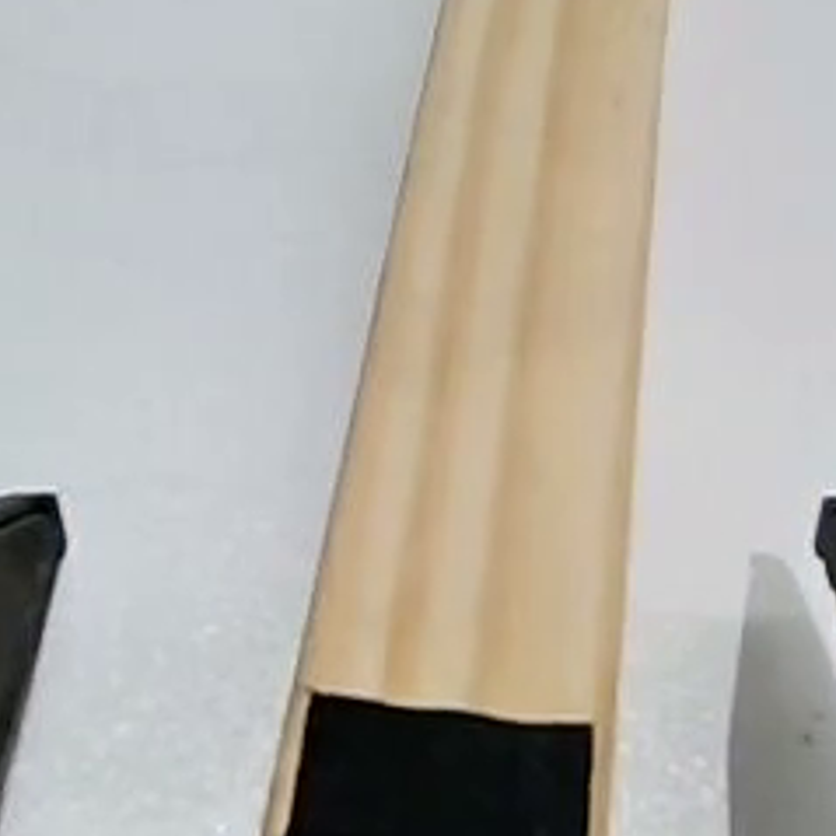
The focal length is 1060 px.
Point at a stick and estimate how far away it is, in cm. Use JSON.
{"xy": [445, 764], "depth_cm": 8.5}
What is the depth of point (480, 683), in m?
0.089
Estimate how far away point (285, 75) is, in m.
0.144
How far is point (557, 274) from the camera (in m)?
0.112
